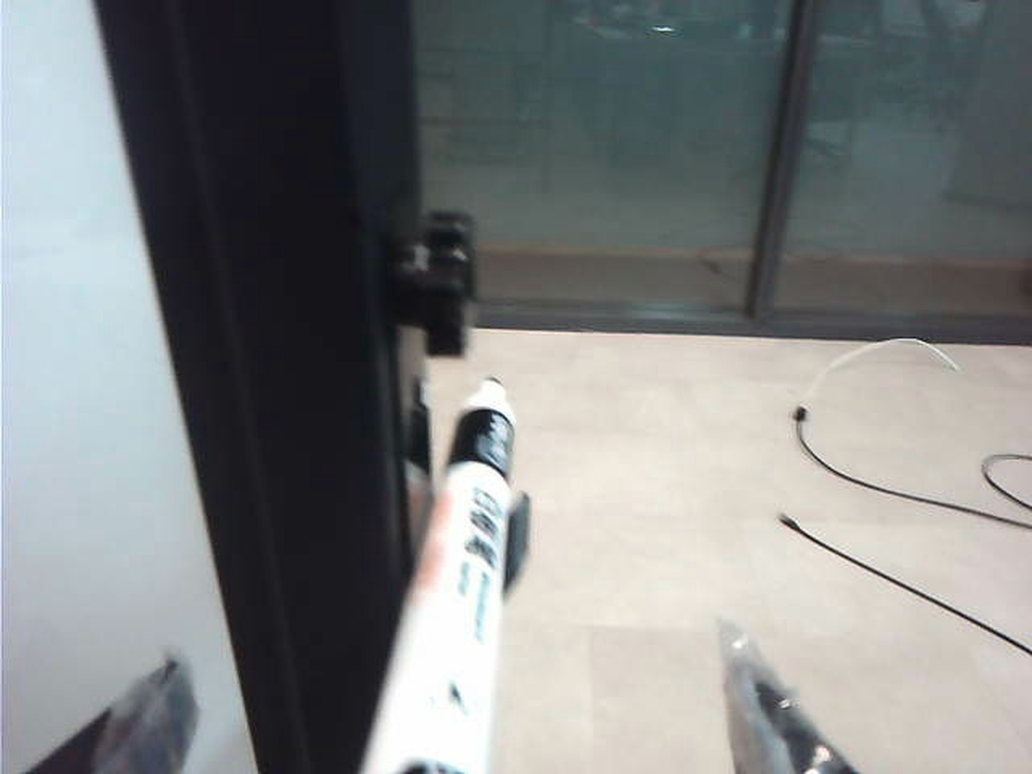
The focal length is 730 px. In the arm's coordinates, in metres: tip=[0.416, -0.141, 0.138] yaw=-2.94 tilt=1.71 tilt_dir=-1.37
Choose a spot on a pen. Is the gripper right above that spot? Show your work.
Pen: pixel (460, 599)
Spot straight below the gripper: (456, 703)
Error right in the picture ~ -0.001 m
Error up in the picture ~ 0.019 m
Picture right, in the arm's axes = (cos(yaw), sin(yaw)) = (cos(-2.94), sin(-2.94)) = (-0.980, -0.200)
Picture up, in the arm's axes = (-sin(yaw), cos(yaw)) = (0.200, -0.980)
Move = error right * picture right + error up * picture up = -0.001 * (-0.980, -0.200) + 0.019 * (0.200, -0.980) = (0.005, -0.018) m
Goal = tip + move = (0.416, -0.141) + (0.005, -0.018) = (0.421, -0.159) m
Distance to move = sqrt(0.005**2 + (-0.018)**2) = 0.019 m
Lined up (within 0.02 m)? 0.019 < 0.02, so yes
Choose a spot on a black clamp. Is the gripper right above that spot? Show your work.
Black clamp: pixel (439, 282)
Spot straight below the gripper: (456, 703)
Error right in the picture ~ -0.005 m
Error up in the picture ~ 0.030 m
Picture right, in the arm's axes = (cos(yaw), sin(yaw)) = (cos(-2.94), sin(-2.94)) = (-0.980, -0.200)
Picture up, in the arm's axes = (-sin(yaw), cos(yaw)) = (0.200, -0.980)
Move = error right * picture right + error up * picture up = -0.005 * (-0.980, -0.200) + 0.030 * (0.200, -0.980) = (0.011, -0.028) m
Goal = tip + move = (0.416, -0.141) + (0.011, -0.028) = (0.427, -0.169) m
Distance to move = sqrt(0.011**2 + (-0.028)**2) = 0.030 m
Lined up (within 0.02 m)? 0.030 >= 0.02, so no
